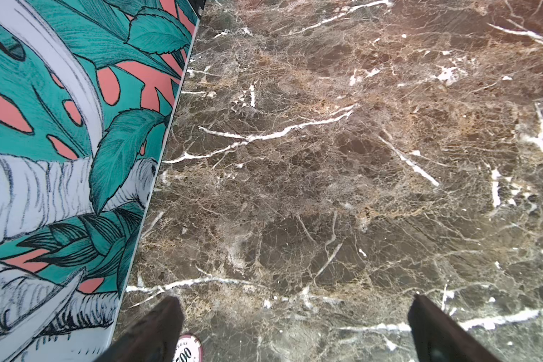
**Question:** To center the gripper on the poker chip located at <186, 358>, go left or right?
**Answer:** Left.

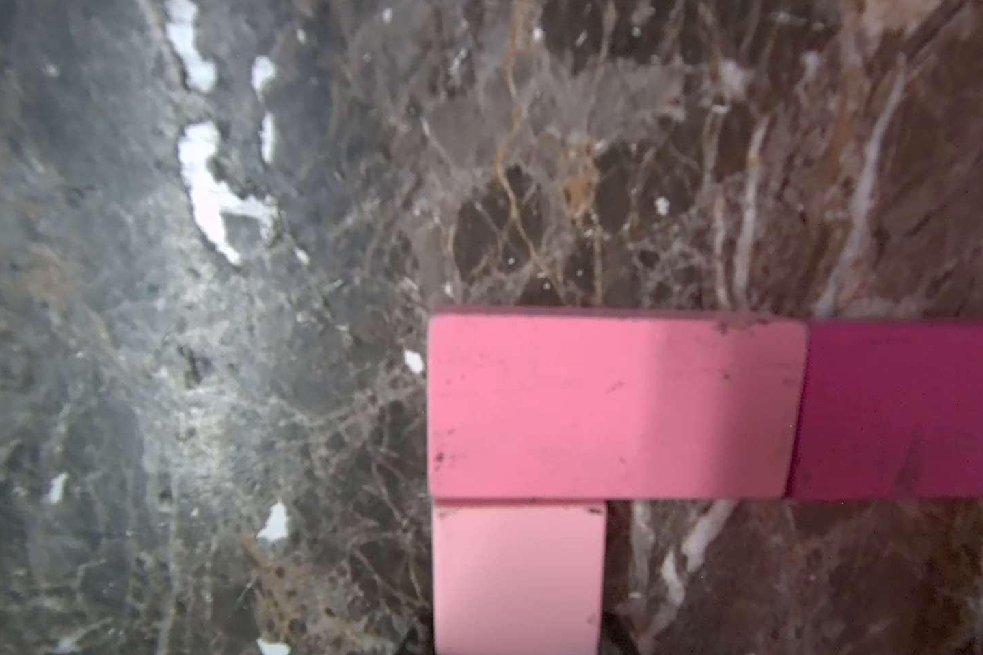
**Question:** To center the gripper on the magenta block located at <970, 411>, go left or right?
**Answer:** Right.

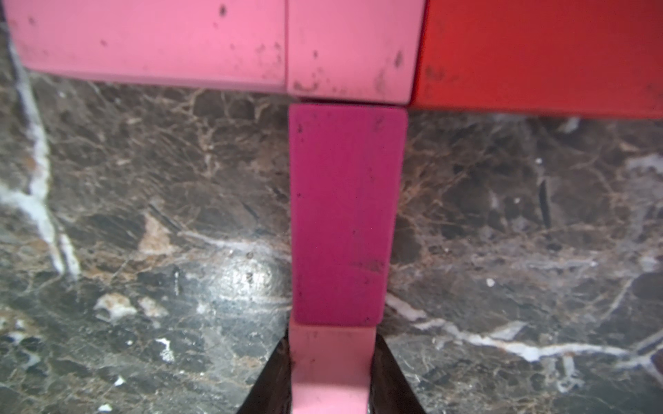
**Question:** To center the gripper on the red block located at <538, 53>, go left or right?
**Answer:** Right.

